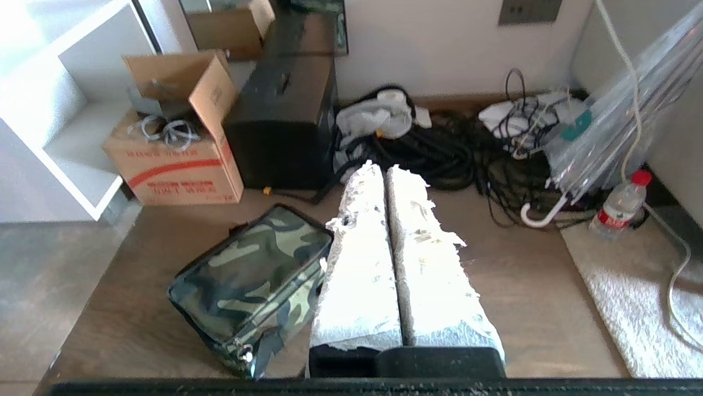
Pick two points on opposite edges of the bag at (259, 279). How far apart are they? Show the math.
Physical size ≈ 29.7 cm
Opposite edges: (205, 342), (311, 219)
Apparent size = √((311 − 205)² + (342 − 219)²) = 162 px
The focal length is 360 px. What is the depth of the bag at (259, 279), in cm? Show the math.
Distance = focal length × physical size ÷ apparent size = 360 × 29.7 ÷ 162 = 66.0 cm
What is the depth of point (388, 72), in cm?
118.7
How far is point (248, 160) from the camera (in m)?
0.967
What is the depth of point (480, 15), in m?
1.046
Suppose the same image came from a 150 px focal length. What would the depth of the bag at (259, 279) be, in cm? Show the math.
Distance = focal length × physical size ÷ apparent size = 150 × 29.7 ÷ 162 = 27.5 cm
